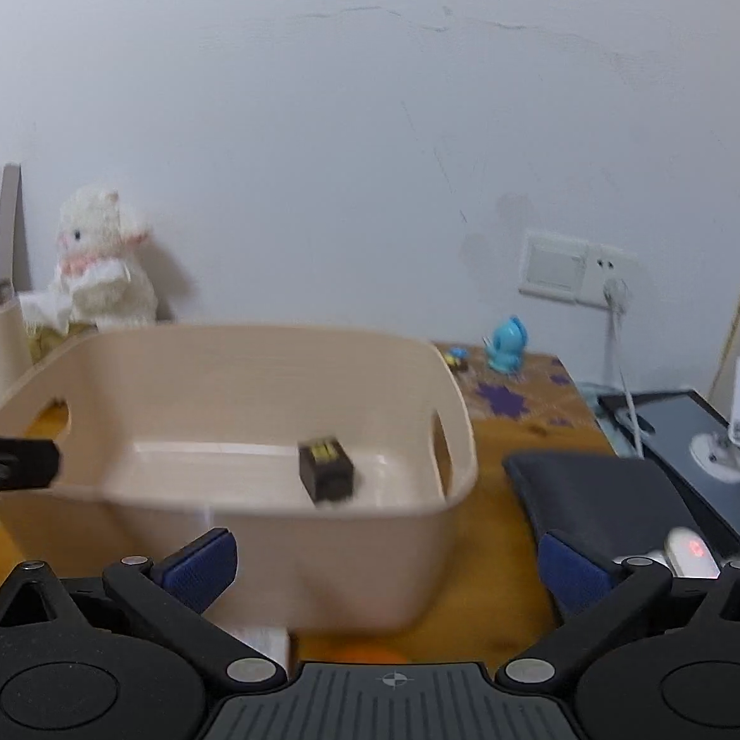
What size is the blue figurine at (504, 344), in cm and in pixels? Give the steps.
Real span ~ 7.3 cm
Edge pixels: (498, 371), (512, 316)
Span in the image = sqrt((512 - 498)**2 + (371 - 316)**2) = 57 px
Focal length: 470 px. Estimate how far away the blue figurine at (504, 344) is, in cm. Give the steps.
Distance from the camera = focal length * real span / span in the image = 470 * 7.3 / 57 = 60.2 cm
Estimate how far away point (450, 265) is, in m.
0.608
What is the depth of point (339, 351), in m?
0.369
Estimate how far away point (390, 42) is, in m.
0.443
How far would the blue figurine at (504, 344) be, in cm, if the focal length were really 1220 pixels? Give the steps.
Distance from the camera = focal length * real span / span in the image = 1220 * 7.3 / 57 = 156.2 cm
